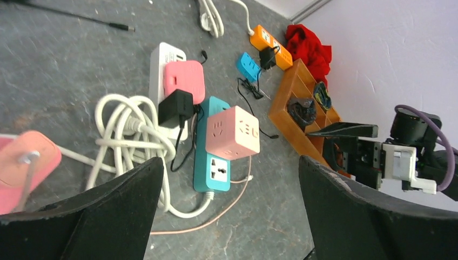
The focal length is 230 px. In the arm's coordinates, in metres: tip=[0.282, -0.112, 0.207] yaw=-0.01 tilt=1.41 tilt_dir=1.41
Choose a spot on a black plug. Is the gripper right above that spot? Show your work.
Black plug: at (175, 109)
Where the gripper would land: (118, 201)
Offset right in the image: about 0.020 m
Offset up in the image: about 0.101 m
Image right, in the arm's axes = (cos(yaw), sin(yaw)) = (cos(-0.01), sin(-0.01)) = (1.000, -0.010)
Image up, in the arm's axes = (-sin(yaw), cos(yaw)) = (0.010, 1.000)
Move = offset right * image right + offset up * image up = 0.020 * (1.000, -0.010) + 0.101 * (0.010, 1.000) = (0.021, 0.101) m
Target = tip + move = (0.282, -0.112) + (0.021, 0.101) = (0.303, -0.011) m
Length of the move = sqrt(0.021^2 + 0.101^2) = 0.103 m
Lined up (within 0.02 m)? 0.103 >= 0.02, so no
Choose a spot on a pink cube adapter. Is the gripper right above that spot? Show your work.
Pink cube adapter: at (233, 125)
Where the gripper would land: (118, 201)
Offset right in the image: about 0.102 m
Offset up in the image: about 0.102 m
Image right, in the arm's axes = (cos(yaw), sin(yaw)) = (cos(-0.01), sin(-0.01)) = (1.000, -0.010)
Image up, in the arm's axes = (-sin(yaw), cos(yaw)) = (0.010, 1.000)
Move = offset right * image right + offset up * image up = 0.102 * (1.000, -0.010) + 0.102 * (0.010, 1.000) = (0.103, 0.101) m
Target = tip + move = (0.282, -0.112) + (0.103, 0.101) = (0.385, -0.011) m
Length of the move = sqrt(0.103^2 + 0.101^2) = 0.144 m
Lined up (within 0.02 m)? 0.144 >= 0.02, so no
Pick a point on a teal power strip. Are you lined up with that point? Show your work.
Teal power strip: at (212, 166)
Where the gripper would land: (118, 201)
Offset right in the image: about 0.115 m
Offset up in the image: about 0.061 m
Image right, in the arm's axes = (cos(yaw), sin(yaw)) = (cos(-0.01), sin(-0.01)) = (1.000, -0.010)
Image up, in the arm's axes = (-sin(yaw), cos(yaw)) = (0.010, 1.000)
Move = offset right * image right + offset up * image up = 0.115 * (1.000, -0.010) + 0.061 * (0.010, 1.000) = (0.116, 0.060) m
Target = tip + move = (0.282, -0.112) + (0.116, 0.060) = (0.398, -0.052) m
Length of the move = sqrt(0.116^2 + 0.060^2) = 0.131 m
Lined up (within 0.02 m)? 0.131 >= 0.02, so no
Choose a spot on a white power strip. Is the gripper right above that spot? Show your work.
White power strip: at (166, 53)
Where the gripper would land: (118, 201)
Offset right in the image: about 0.014 m
Offset up in the image: about 0.220 m
Image right, in the arm's axes = (cos(yaw), sin(yaw)) = (cos(-0.01), sin(-0.01)) = (1.000, -0.010)
Image up, in the arm's axes = (-sin(yaw), cos(yaw)) = (0.010, 1.000)
Move = offset right * image right + offset up * image up = 0.014 * (1.000, -0.010) + 0.220 * (0.010, 1.000) = (0.016, 0.220) m
Target = tip + move = (0.282, -0.112) + (0.016, 0.220) = (0.298, 0.108) m
Length of the move = sqrt(0.016^2 + 0.220^2) = 0.221 m
Lined up (within 0.02 m)? 0.221 >= 0.02, so no
